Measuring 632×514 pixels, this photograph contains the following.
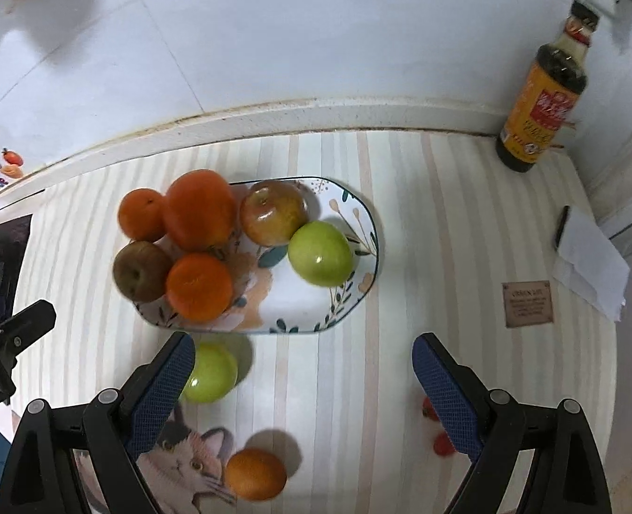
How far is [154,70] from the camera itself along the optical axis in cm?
24.3

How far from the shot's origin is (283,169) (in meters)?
0.334

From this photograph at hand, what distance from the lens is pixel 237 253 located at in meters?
0.296

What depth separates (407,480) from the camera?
0.698ft

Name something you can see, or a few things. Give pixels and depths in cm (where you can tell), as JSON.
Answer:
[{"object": "brown card", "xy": [529, 304], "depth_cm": 25.5}, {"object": "sauce bottle", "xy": [539, 100]}, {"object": "floral oval plate", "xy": [342, 307], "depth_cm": 25.2}, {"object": "green apple", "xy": [321, 253], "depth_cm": 23.7}]

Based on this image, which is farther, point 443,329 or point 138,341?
point 138,341

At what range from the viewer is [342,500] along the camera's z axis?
21.1cm

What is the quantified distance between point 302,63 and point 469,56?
18.6 centimetres

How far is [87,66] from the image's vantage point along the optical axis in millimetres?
205

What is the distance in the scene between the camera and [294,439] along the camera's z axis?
238 millimetres

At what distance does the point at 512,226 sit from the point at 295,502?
0.380 metres

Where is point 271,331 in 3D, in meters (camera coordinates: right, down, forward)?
(-0.038, 0.065, 0.247)

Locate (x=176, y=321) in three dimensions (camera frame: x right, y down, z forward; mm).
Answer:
(-139, 65, 264)

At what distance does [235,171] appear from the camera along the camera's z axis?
0.341 m

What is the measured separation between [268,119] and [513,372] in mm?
404

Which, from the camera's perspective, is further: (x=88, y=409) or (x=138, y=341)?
(x=138, y=341)

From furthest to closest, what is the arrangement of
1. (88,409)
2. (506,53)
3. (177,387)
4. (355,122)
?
1. (355,122)
2. (506,53)
3. (177,387)
4. (88,409)

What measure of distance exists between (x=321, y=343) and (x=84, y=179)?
47.8 cm
